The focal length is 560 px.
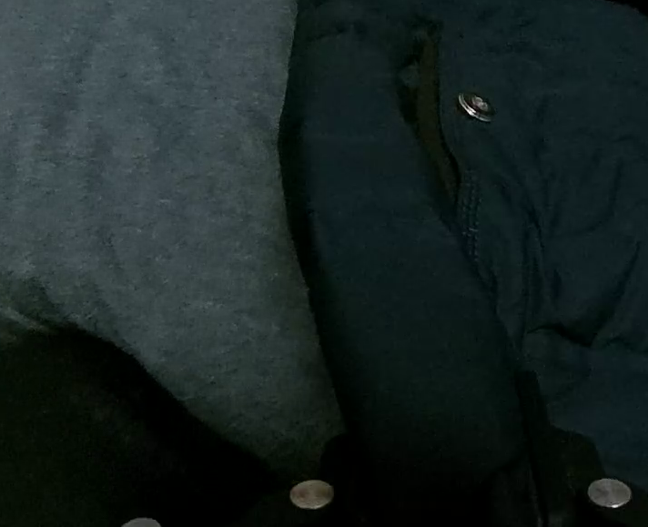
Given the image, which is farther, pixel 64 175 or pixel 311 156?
pixel 64 175

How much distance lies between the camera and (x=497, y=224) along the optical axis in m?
0.167

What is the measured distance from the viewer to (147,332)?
17.3 centimetres

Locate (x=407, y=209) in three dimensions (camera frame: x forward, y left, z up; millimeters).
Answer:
(143, -21, 14)

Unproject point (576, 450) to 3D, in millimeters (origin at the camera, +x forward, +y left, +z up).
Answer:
(86, -42, -33)

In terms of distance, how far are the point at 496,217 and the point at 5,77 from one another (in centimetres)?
24.7

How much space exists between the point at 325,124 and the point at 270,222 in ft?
0.153

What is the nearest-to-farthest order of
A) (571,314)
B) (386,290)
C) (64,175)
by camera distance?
(386,290) < (571,314) < (64,175)

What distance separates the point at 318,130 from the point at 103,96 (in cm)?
12.6

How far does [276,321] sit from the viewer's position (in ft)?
0.584

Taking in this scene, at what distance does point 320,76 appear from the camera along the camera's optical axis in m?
0.187

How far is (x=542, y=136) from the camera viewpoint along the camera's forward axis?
0.643 feet

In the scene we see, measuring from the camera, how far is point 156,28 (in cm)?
26.6

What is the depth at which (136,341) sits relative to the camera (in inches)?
6.72

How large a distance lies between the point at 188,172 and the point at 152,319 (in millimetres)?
64

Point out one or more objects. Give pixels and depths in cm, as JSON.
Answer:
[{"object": "grey bed", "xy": [87, 95], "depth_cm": 23.5}, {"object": "dark jacket", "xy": [633, 186], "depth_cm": 18.6}]

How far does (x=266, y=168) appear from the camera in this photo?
8.46 inches

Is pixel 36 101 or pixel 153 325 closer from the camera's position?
pixel 153 325
